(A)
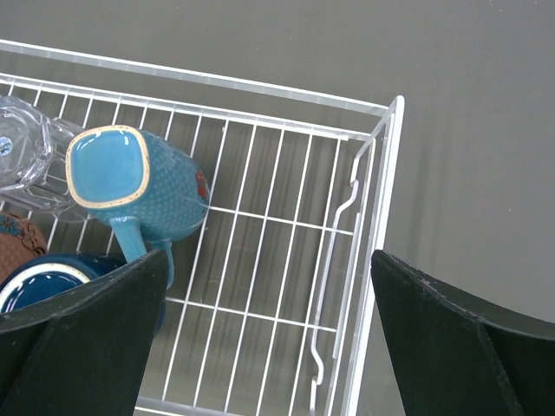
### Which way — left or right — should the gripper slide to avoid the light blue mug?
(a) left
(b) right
b

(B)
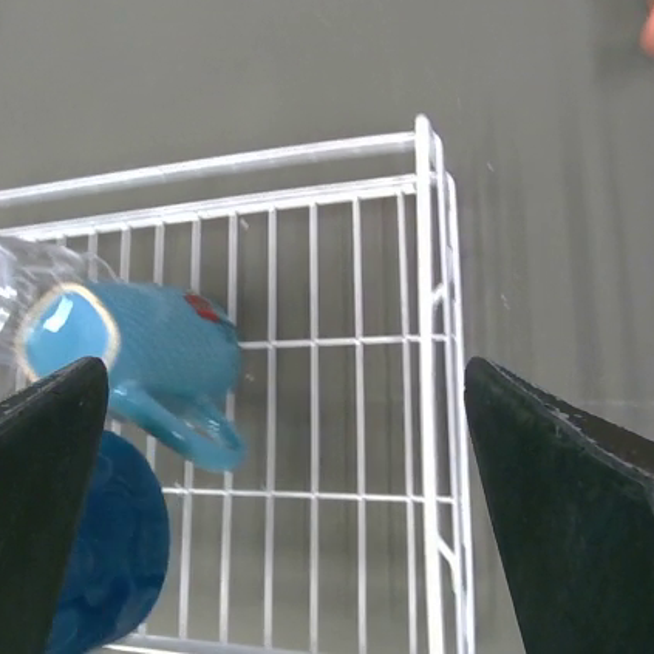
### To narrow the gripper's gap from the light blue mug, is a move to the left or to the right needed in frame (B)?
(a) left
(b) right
a

